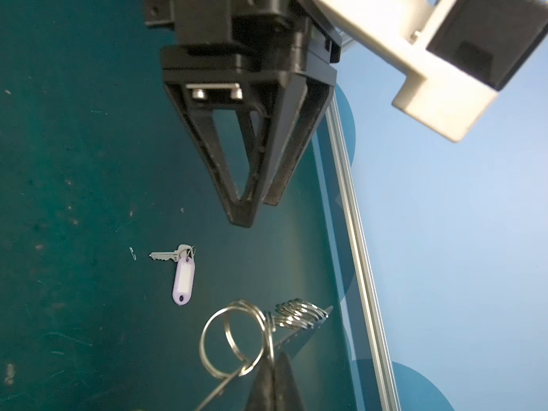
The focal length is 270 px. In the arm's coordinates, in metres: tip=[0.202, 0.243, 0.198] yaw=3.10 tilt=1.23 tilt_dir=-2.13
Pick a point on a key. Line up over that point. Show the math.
Key: at (160, 255)
Where the gripper would land: (53, 369)
Offset right in the image: about 0.063 m
Offset up in the image: about 0.099 m
Image right, in the arm's axes = (cos(yaw), sin(yaw)) = (cos(3.10), sin(3.10)) = (-0.999, 0.042)
Image up, in the arm's axes = (-sin(yaw), cos(yaw)) = (-0.042, -0.999)
Move = offset right * image right + offset up * image up = 0.063 * (-0.999, 0.042) + 0.099 * (-0.042, -0.999) = (-0.067, -0.096) m
New position = tip + move = (0.202, 0.243) + (-0.067, -0.096) = (0.135, 0.147) m
Length of the move = sqrt((-0.067)^2 + (-0.096)^2) = 0.117 m
Lined up already (within 0.02 m)? 0.117 >= 0.02, so no
